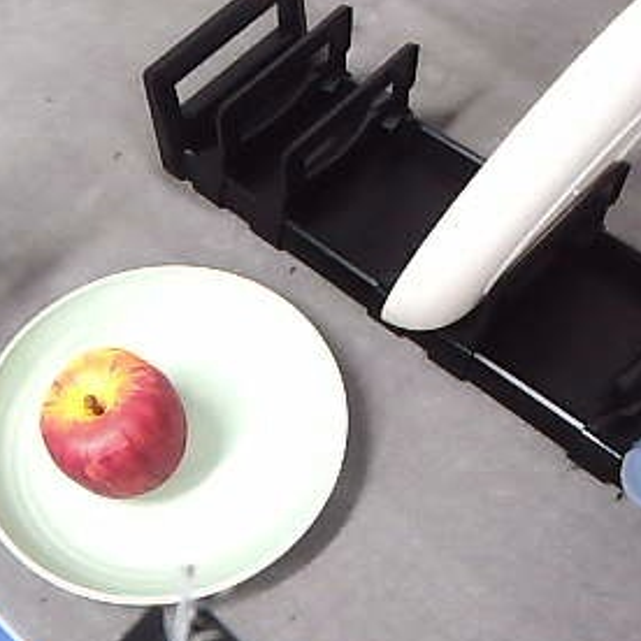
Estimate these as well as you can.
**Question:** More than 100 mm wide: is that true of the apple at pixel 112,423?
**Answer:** No.

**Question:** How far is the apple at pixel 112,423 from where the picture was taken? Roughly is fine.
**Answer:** Roughly 503 mm.

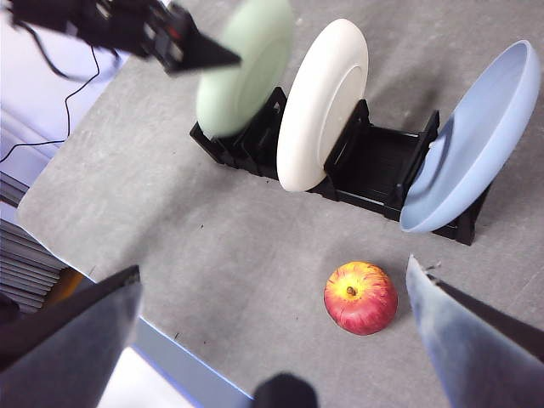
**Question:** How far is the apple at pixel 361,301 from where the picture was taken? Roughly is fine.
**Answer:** Roughly 372 mm.

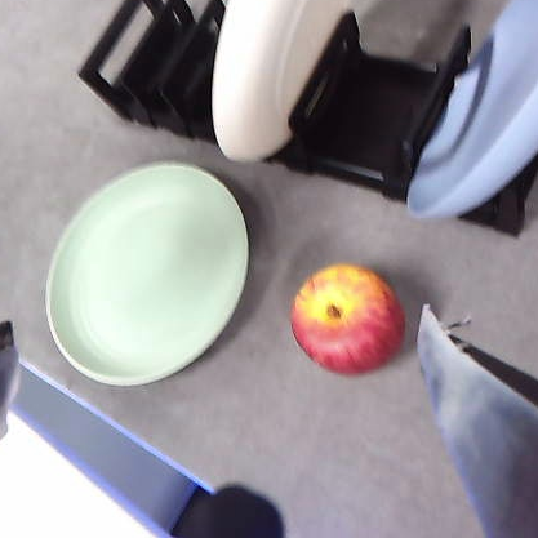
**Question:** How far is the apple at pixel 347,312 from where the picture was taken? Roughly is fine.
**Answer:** Roughly 370 mm.

